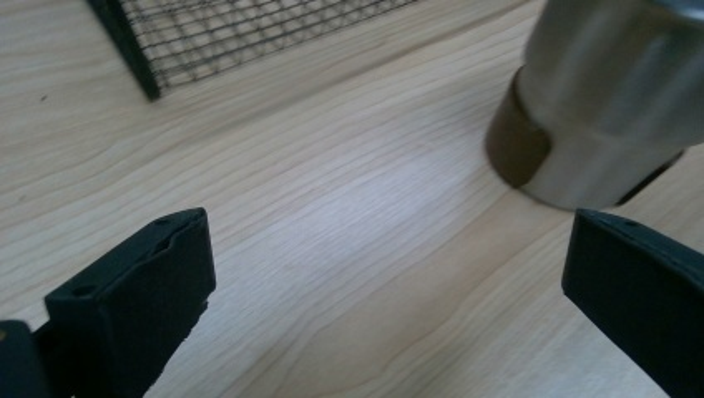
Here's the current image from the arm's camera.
Q: Estimate how far from the lens the steel cup seen at (606, 108) is. In mm, please.
A: 112 mm
Q: Range to the spot at (679, 251) in mm?
A: 64 mm
Q: At what distance from the camera does the spot at (259, 304) appear in mm?
A: 125 mm
Q: distance the steel cup seen at (606, 108) and the spot at (83, 47)
In mm, please.
A: 249 mm
Q: please estimate depth for the spot at (312, 291)
In mm, please.
A: 129 mm
Q: closer one? the spot at (550, 198) / the spot at (57, 271)
A: the spot at (57, 271)
Q: Find out if the spot at (83, 47) is farther than 100 mm from the camera
True or false?
A: true
